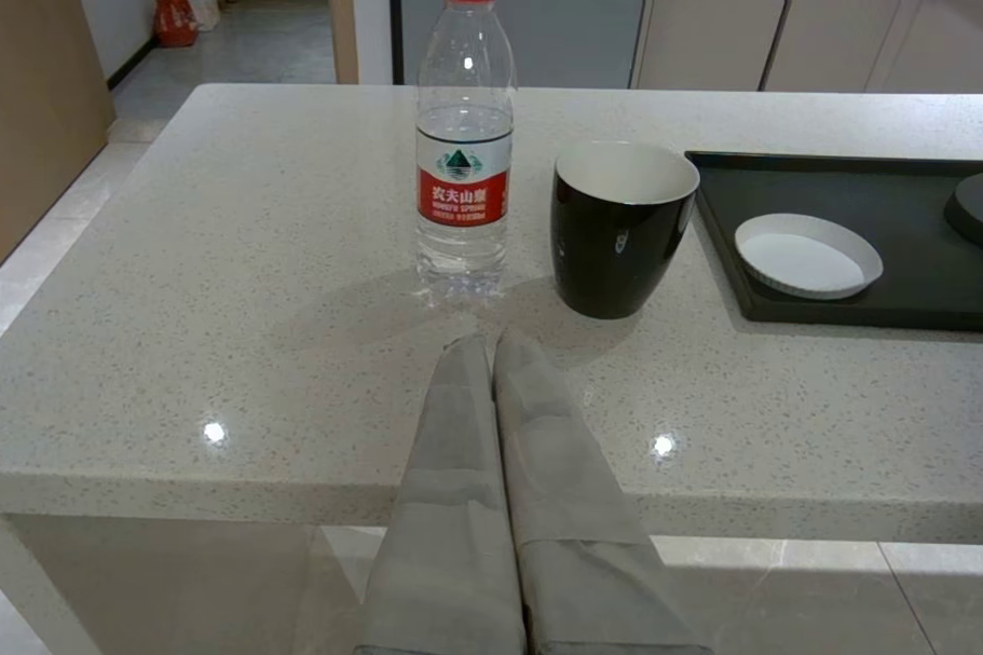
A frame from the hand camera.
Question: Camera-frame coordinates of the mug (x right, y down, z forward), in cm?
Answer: (13.7, -15.2, 48.2)

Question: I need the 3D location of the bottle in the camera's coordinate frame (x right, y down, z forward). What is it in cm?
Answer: (2.4, -17.2, 42.3)

